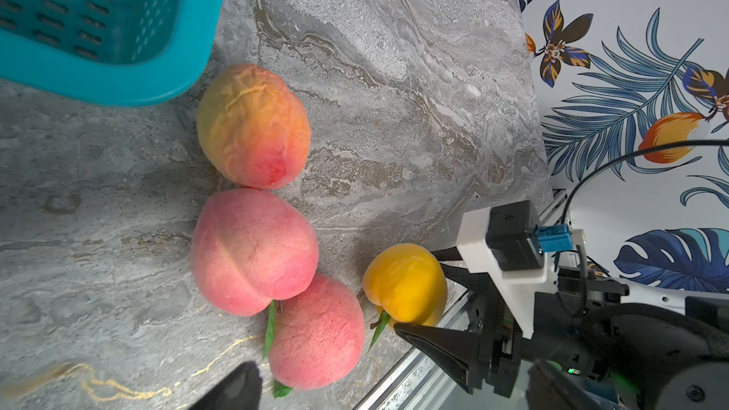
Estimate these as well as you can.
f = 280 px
To put a marker next to the yellow peach at pixel <406, 284> on the side nearest the orange-red peach at pixel <252, 126>, should it go on the right or left of the yellow peach at pixel <406, 284> in the photo?
Options: right | left
=> left
Dragging both straight at the camera, does the orange-red peach at pixel <252, 126> reach it before the yellow peach at pixel <406, 284>?
Options: no | yes
=> yes
If a push sent the orange-red peach at pixel <252, 126> sliding away from the yellow peach at pixel <406, 284>, which direction would it head from the camera's viewpoint, right or left?
Options: right | left
=> left
Taking the top-left corner as the origin, which would have the minimum y pixel coordinate, the yellow peach at pixel <406, 284> or the orange-red peach at pixel <252, 126>?
Options: the orange-red peach | the yellow peach
=> the orange-red peach
